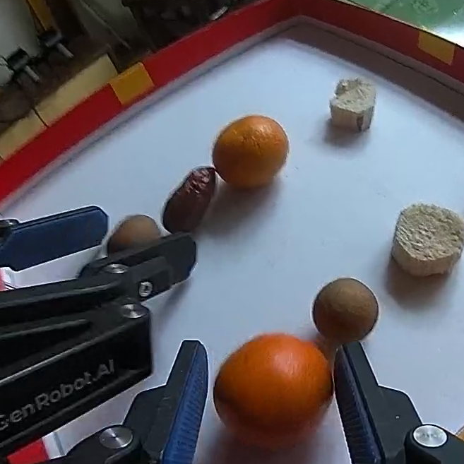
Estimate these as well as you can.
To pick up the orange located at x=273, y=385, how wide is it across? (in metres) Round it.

0.03 m

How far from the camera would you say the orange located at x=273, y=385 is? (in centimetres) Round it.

11 cm

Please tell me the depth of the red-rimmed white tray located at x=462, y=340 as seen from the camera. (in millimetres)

138 mm

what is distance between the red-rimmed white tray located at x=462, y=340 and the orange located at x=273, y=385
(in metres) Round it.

0.07 m

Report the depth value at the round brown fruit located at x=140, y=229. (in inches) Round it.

7 in

